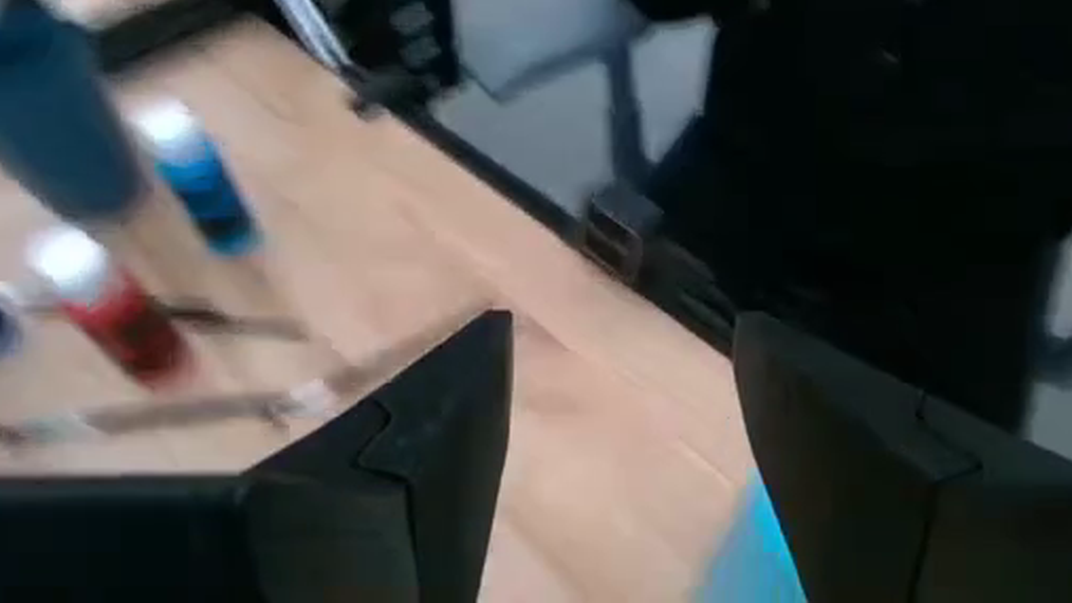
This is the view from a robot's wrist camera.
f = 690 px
**Question:** Which is farther from the spot the photo was taken from, the small paint bottle at [182, 149] or the white cap at [68, 261]?
**Answer:** the small paint bottle

**Question:** Confirm or deny: the small paint bottle at [182, 149] is wider than 1 cm. Reply YES or NO.
**Answer:** YES

**Question:** What's the overall length of the small paint bottle at [182, 149]?
**Answer:** ~10.8 cm

